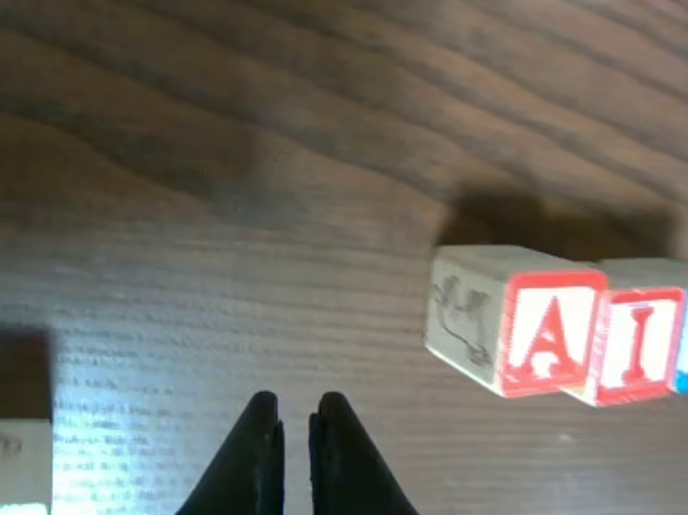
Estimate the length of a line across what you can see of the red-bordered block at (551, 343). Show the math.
True size ≈ 2.9 cm
Edges: (548, 393), (556, 272)
Size in the image = √((556 − 548)² + (393 − 272)²) = 121 px
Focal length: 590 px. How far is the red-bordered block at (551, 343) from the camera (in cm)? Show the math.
Distance = focal length × true size ÷ size in the image = 590 × 2.9 ÷ 121 = 14.1 cm
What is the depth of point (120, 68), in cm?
12.1
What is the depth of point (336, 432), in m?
0.080
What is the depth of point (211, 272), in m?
0.135
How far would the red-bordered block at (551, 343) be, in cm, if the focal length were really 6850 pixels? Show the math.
Distance = focal length × true size ÷ size in the image = 6850 × 2.9 ÷ 121 = 164.2 cm
